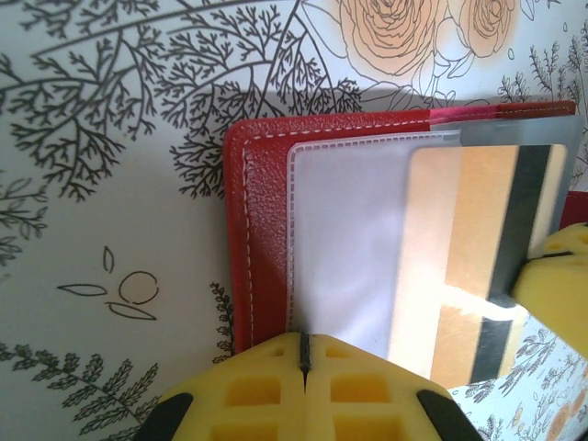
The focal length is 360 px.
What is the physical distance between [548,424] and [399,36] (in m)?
0.327

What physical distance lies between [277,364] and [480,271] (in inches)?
3.01

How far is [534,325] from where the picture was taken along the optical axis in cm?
20.2

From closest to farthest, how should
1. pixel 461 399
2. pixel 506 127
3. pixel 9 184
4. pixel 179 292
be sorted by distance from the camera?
pixel 9 184, pixel 179 292, pixel 506 127, pixel 461 399

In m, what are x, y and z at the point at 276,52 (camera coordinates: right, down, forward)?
(-0.004, -0.035, 0.074)

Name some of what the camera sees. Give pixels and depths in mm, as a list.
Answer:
- gold credit card (478, 248): 110 mm

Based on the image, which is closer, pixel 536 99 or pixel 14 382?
pixel 14 382

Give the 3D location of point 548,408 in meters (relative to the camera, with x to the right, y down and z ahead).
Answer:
(0.187, 0.139, 0.263)

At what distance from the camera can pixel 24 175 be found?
56 millimetres

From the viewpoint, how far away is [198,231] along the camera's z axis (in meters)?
0.075

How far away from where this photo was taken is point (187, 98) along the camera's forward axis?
67mm

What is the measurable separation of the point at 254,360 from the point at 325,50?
0.070 metres

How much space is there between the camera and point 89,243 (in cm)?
6.4

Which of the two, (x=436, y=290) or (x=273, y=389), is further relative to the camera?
(x=436, y=290)

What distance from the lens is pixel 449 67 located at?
10.5cm

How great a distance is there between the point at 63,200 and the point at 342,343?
6.3cm

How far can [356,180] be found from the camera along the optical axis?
0.279 feet

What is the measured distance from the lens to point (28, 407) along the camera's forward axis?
2.58 inches
